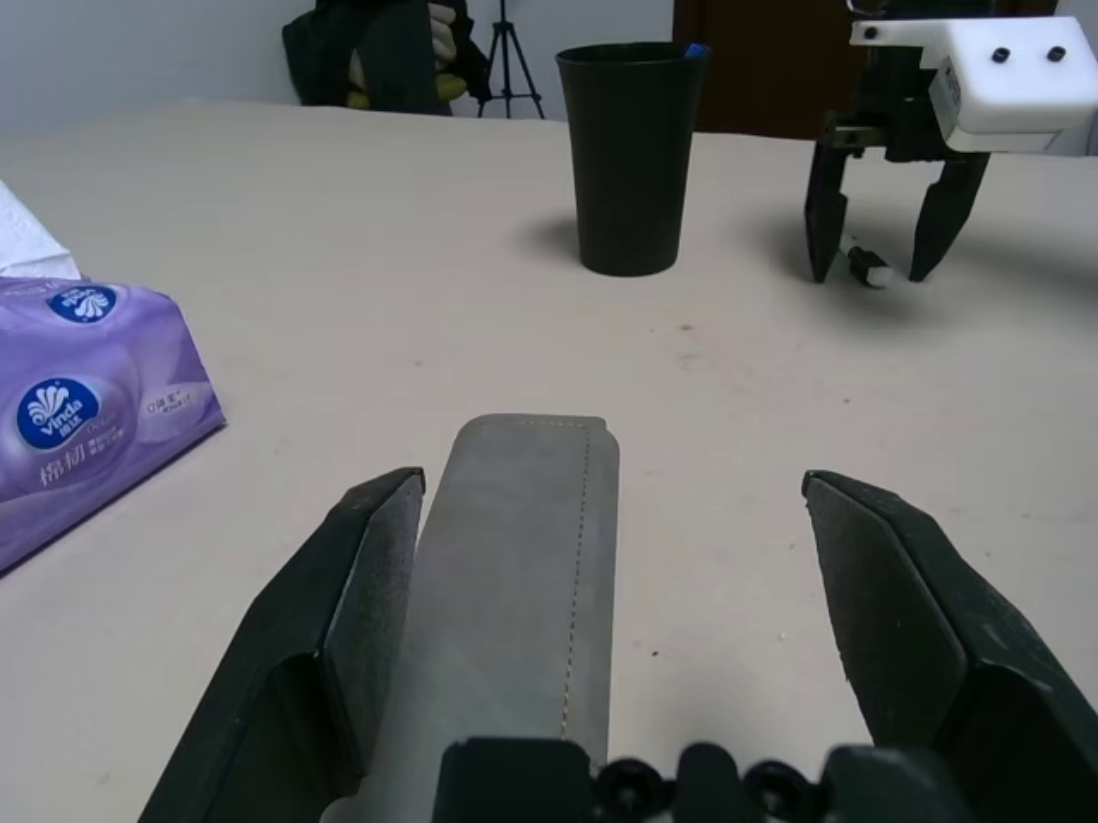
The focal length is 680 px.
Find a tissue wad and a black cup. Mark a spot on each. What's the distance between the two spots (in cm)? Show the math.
Tissue wad: at (108, 395), depth ≈ 23.4 cm
Black cup: at (630, 93), depth ≈ 32.7 cm
Offset in the image plane ≈ 24.5 cm
Depth offset = 32.7 - 23.4 = 9.3 cm
Total distance = √(offset in the image plane² + depth offset²) = √(24.5² + 9.3²) = 26.2 cm
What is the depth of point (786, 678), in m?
0.175
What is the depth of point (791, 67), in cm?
189.0
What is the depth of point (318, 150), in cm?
69.9
